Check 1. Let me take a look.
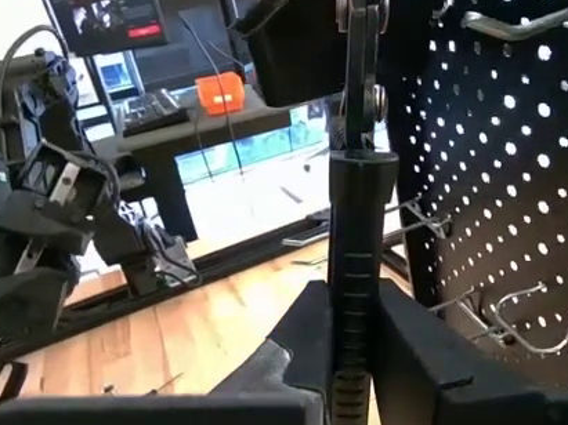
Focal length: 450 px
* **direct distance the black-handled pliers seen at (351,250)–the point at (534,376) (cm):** 26
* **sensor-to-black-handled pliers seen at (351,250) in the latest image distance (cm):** 8
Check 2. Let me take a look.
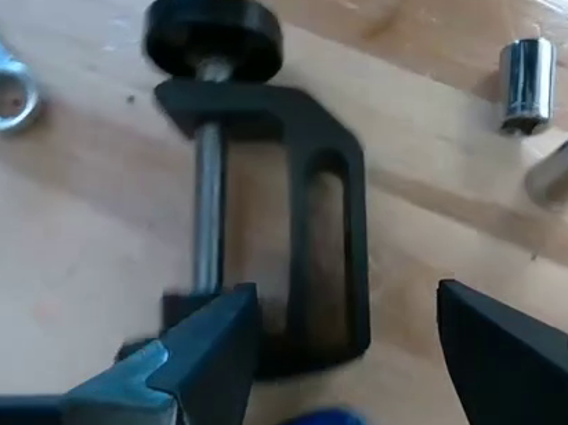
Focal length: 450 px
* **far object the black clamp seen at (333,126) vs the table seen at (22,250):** table
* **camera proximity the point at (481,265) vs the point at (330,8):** point at (481,265)
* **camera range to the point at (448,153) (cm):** 14
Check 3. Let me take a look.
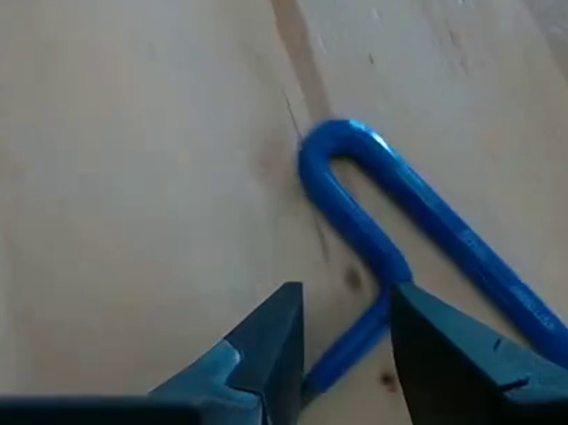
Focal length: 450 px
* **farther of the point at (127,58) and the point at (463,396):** point at (127,58)
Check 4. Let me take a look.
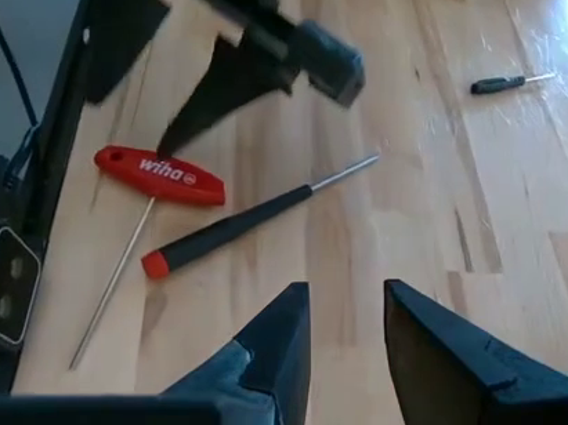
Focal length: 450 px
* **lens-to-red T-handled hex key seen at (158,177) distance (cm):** 26
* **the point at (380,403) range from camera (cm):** 23
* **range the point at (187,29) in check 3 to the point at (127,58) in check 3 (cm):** 2
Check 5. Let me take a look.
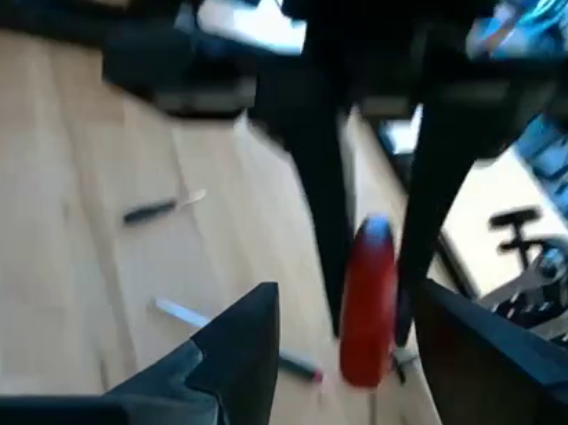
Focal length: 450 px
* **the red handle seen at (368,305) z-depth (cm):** 12
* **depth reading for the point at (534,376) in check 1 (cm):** 27
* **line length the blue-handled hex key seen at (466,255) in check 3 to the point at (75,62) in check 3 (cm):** 12
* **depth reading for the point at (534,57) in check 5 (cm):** 13
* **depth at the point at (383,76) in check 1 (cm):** 36
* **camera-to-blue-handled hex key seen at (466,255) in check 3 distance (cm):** 12
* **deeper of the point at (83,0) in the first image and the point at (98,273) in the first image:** point at (83,0) in the first image
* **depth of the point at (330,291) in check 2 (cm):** 14
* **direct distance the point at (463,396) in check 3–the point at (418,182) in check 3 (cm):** 7
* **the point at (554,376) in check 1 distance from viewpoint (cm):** 25
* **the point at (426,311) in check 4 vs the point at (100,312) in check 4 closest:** point at (426,311) in check 4
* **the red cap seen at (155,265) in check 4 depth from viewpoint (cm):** 24
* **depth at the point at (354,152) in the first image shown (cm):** 8
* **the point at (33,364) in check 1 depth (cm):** 68
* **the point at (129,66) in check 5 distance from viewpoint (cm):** 14
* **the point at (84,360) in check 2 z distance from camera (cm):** 14
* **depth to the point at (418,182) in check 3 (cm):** 12
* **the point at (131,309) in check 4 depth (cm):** 23
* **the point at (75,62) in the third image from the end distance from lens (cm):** 13
